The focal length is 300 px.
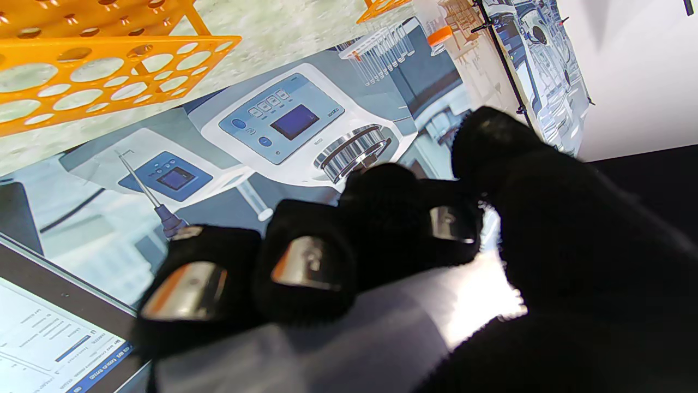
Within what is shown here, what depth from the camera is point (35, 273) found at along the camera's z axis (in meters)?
0.455

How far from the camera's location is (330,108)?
89.2cm

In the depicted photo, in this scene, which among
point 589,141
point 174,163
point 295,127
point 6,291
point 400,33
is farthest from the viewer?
point 589,141

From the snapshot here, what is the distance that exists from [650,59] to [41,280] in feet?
14.427

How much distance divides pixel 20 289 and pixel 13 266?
3.6cm

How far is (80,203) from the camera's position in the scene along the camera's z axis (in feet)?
1.646

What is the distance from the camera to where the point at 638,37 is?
280.6 centimetres

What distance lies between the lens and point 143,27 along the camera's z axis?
233 millimetres

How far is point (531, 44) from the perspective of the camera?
1.758 metres

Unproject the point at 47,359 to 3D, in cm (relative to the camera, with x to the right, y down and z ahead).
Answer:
(-46.3, 25.0, 44.9)

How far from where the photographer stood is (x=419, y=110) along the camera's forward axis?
1204 millimetres

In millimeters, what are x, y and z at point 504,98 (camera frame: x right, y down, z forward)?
(1372, -860, 2585)

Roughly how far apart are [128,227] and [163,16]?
43.8cm

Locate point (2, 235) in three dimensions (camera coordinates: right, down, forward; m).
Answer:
(-0.522, 0.058, 0.441)

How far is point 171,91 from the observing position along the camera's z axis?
0.888 ft

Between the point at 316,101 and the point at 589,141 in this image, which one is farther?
the point at 589,141

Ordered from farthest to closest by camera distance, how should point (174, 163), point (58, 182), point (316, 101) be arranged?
point (316, 101) > point (174, 163) > point (58, 182)

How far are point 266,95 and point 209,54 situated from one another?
1.806 ft

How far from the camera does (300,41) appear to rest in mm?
536

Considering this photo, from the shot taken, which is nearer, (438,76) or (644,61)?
(438,76)

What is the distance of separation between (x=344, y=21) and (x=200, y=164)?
0.410 meters

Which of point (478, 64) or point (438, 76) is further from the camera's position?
point (478, 64)

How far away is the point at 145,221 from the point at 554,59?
251.2 centimetres
